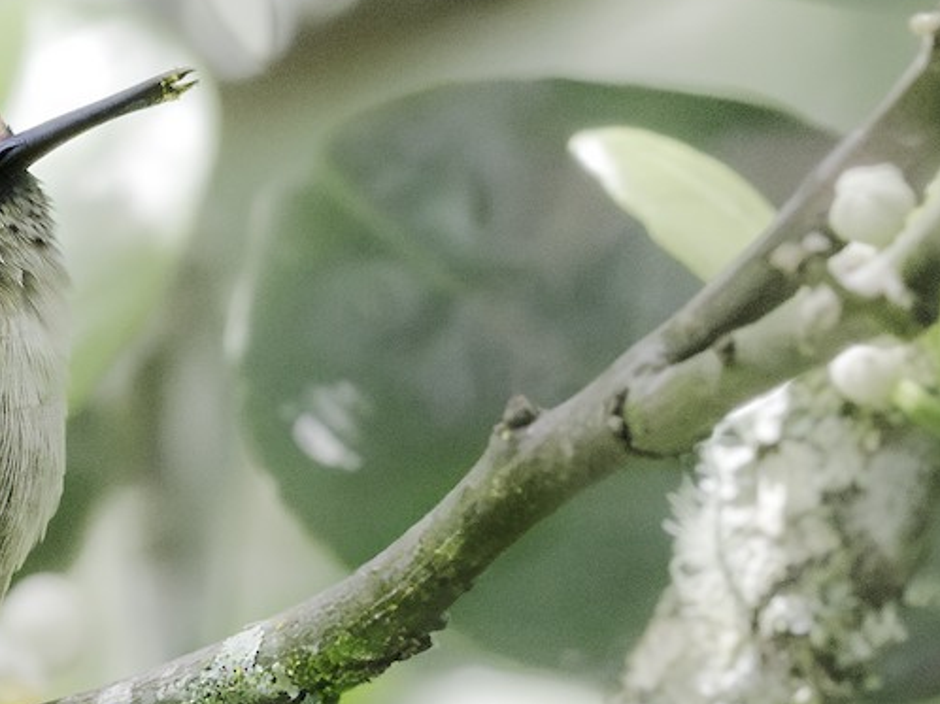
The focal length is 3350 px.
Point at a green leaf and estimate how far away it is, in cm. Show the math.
Pixel: (470, 331)
Edge pixels: (457, 621), (521, 82)
Span in the image = sqrt((521 - 457)^2 + (621 - 82)^2) = 543 px
True span: about 4.2 cm
Distance = focal length * true span / span in the image = 3350 * 4.2 / 543 = 25.9 cm
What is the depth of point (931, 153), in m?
0.20
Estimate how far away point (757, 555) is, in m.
0.23
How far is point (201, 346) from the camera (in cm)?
32.9
